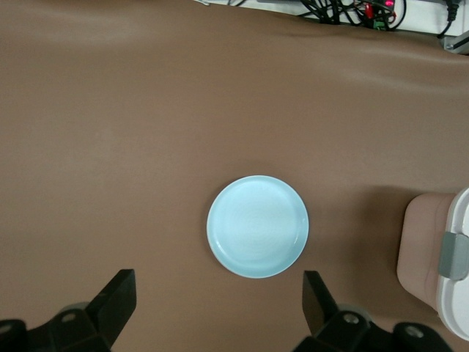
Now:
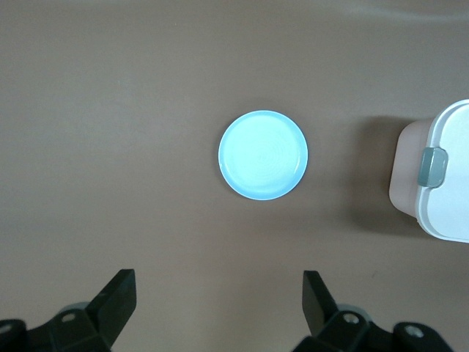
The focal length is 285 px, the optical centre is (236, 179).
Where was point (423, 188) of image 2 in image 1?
[445, 279]
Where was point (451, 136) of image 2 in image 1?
out of view
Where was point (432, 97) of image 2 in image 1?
[439, 169]
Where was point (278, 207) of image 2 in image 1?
[272, 286]
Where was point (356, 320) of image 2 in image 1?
on the gripper
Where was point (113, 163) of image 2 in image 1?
[82, 228]
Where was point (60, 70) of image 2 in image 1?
[31, 119]
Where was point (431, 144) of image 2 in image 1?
[452, 229]
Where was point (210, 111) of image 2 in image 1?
[200, 172]
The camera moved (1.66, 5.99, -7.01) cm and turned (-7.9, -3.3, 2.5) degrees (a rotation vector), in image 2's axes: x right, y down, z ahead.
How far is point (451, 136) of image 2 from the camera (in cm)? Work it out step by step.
Match in image 1: out of view, so can't triangulate
Estimated depth ≈ 45.6 cm
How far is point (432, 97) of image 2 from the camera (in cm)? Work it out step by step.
Match in image 1: (439, 169)
Lens distortion: small
Corrected for the turn = (439, 169) rotated by (7.9, 3.3, -2.5) degrees = (467, 118)
Disparity in x = 467 − 432 = 35 px
Pixels from centre = 467 − 236 = 231 px
Depth = (focal length × move right − pixels from centre × move ahead) ÷ disparity = (285 × 1.66 − 231 × (-7.01)) ÷ 35 = (473.1 − (-1619.31)) ÷ 35 = 2092.41 ÷ 35 = 59.8 cm
